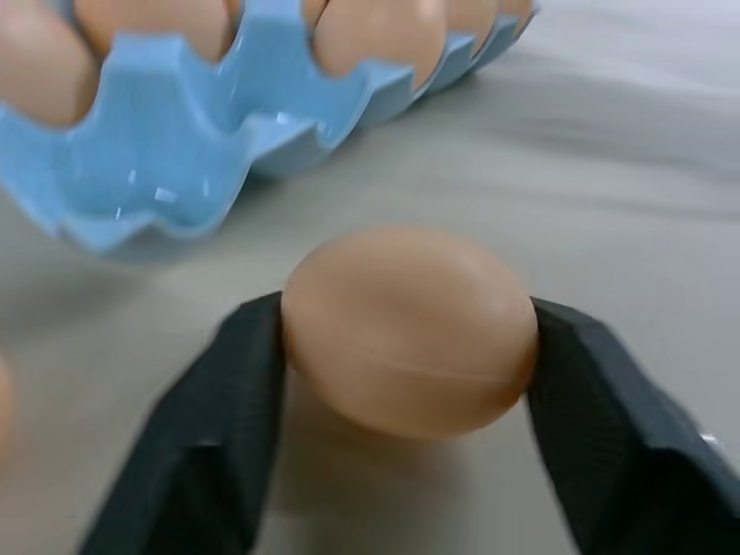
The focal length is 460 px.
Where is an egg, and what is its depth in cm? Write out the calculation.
Position in the image: (409, 324)
Edge pixels: (285, 333), (537, 333)
Apparent span = 537 − 285 = 252 px
Physical span ≈ 4.8 cm
Distance from the camera = focal length × physical span ÷ apparent span = 460 × 4.8 ÷ 252 = 8.8 cm
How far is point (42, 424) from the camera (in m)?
0.086
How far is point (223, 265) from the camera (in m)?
0.122
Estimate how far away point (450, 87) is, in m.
0.209
